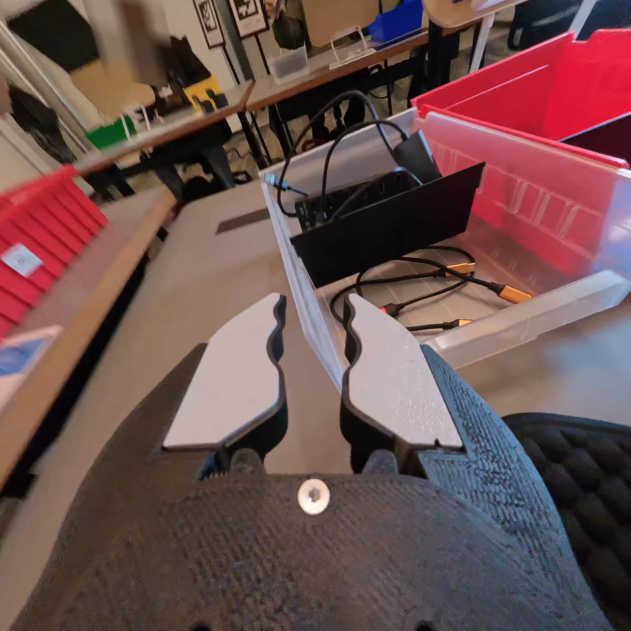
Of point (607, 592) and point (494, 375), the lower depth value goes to point (607, 592).
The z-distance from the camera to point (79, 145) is three thousand eight hundred thirty-three millimetres.
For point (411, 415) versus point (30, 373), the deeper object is point (30, 373).
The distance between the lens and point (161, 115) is one thousand nine hundred twenty-three millimetres.
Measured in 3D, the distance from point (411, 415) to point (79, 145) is five thousand six hundred seventy-six millimetres.
